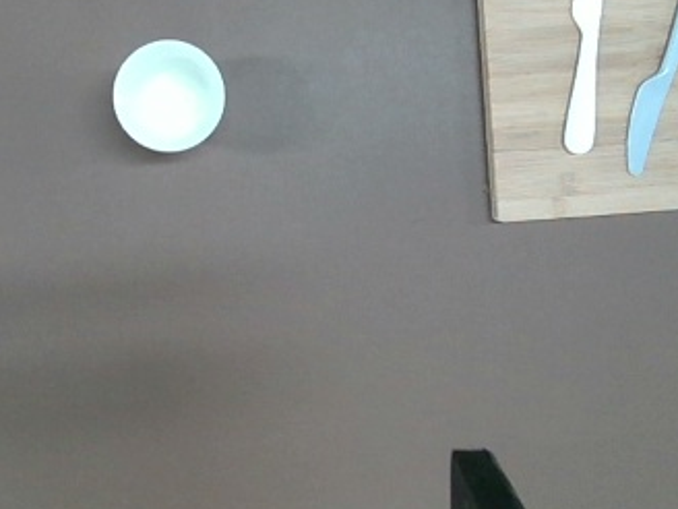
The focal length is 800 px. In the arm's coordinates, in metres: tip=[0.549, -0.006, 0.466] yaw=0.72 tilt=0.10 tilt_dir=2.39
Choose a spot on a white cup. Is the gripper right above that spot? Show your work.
White cup: at (168, 94)
Spot straight below the gripper: (254, 239)
Gap right in the image ~ -0.058 m
Gap up in the image ~ 0.110 m
Image right, in the arm's axes = (cos(yaw), sin(yaw)) = (cos(0.72), sin(0.72)) = (0.752, 0.659)
Image up, in the arm's axes = (-sin(yaw), cos(yaw)) = (-0.659, 0.752)
Move = gap right * image right + gap up * image up = -0.058 * (0.752, 0.659) + 0.110 * (-0.659, 0.752) = (-0.116, 0.044) m
Target = tip + move = (0.549, -0.006) + (-0.116, 0.044) = (0.433, 0.038) m
Length of the move = sqrt((-0.116)**2 + 0.044**2) = 0.124 m
Lined up (within 0.02 m)? 0.124 >= 0.02, so no
